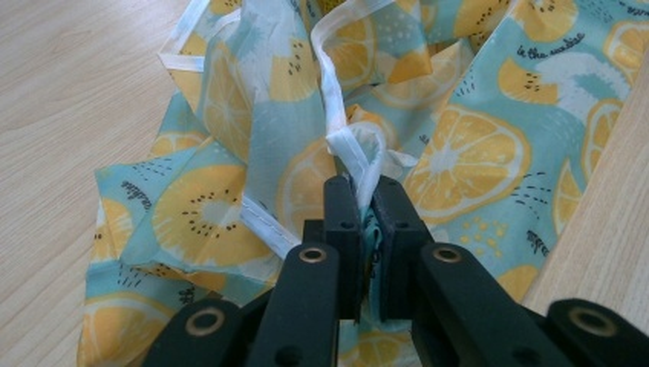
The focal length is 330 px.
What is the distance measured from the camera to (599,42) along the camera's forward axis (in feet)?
0.438

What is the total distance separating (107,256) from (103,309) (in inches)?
0.99

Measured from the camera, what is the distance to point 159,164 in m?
0.129

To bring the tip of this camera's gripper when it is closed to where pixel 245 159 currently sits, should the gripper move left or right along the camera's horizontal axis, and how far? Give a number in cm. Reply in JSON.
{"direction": "left", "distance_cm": 4.2}

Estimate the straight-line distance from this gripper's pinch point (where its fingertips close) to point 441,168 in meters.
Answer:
0.034

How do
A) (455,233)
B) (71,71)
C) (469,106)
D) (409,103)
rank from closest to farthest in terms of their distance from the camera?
(455,233) < (469,106) < (409,103) < (71,71)

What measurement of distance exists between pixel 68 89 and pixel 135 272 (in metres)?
0.184

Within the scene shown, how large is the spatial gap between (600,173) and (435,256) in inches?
5.35

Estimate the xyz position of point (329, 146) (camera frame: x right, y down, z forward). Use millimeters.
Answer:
(2, -12, 108)

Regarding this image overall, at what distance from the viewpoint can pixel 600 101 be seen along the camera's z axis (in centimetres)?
12.1

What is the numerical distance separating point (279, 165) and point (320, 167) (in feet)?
0.046

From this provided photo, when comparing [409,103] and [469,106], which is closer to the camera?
[469,106]

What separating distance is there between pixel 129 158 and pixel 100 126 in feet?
0.119

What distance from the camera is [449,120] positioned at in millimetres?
126

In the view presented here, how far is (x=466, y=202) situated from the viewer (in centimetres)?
10.8

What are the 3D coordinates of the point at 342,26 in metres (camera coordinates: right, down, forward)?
(0.008, -0.072, 0.153)

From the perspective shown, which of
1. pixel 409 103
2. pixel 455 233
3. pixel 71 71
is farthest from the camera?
pixel 71 71

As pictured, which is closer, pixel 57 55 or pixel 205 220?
pixel 205 220

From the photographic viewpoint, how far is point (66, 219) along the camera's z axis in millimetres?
165

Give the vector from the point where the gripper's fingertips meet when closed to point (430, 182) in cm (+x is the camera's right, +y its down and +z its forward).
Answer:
(2.7, -0.8, 0.2)

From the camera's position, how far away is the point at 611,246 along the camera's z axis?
137 millimetres

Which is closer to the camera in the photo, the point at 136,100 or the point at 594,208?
the point at 594,208

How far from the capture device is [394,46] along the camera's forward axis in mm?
161

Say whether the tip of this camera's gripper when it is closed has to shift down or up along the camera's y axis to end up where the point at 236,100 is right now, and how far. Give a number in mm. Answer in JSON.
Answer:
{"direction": "up", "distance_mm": 40}

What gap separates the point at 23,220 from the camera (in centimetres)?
16.6

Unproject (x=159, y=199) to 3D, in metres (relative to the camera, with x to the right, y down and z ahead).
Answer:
(-0.056, 0.005, 0.112)

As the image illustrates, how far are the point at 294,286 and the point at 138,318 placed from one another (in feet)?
0.272
